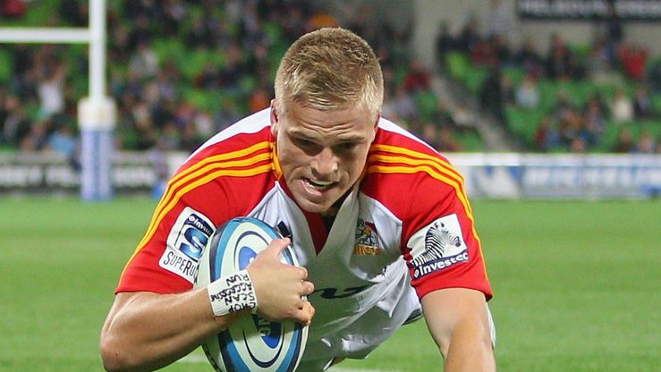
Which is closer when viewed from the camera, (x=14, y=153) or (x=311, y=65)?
(x=311, y=65)

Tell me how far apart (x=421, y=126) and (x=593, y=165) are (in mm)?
3491

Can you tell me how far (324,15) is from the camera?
25.8 meters

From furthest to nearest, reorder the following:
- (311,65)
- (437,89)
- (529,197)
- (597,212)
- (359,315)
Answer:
(437,89), (529,197), (597,212), (359,315), (311,65)

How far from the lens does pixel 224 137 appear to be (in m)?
3.89

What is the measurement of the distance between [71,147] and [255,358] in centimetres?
1672

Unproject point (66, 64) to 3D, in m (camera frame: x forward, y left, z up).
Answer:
(22.46, 4.68, 2.15)

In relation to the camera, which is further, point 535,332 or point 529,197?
point 529,197

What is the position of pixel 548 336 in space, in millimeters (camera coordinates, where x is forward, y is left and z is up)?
(6730, -1161, -802)

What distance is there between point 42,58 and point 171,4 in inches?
123

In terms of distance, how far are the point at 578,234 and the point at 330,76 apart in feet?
35.7

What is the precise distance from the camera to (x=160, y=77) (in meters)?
22.3

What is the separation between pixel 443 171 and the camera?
3772mm

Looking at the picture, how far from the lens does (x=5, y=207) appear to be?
57.9 ft

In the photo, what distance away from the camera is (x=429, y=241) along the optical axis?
370 centimetres

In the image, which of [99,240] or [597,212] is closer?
[99,240]

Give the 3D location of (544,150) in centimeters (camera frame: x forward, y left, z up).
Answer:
(2352, -397, 66)

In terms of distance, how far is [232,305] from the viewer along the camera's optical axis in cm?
345

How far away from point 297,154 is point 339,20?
75.5 feet

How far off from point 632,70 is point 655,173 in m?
5.81

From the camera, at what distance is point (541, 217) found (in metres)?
16.5

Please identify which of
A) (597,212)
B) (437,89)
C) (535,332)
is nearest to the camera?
(535,332)

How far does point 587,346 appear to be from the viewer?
252 inches
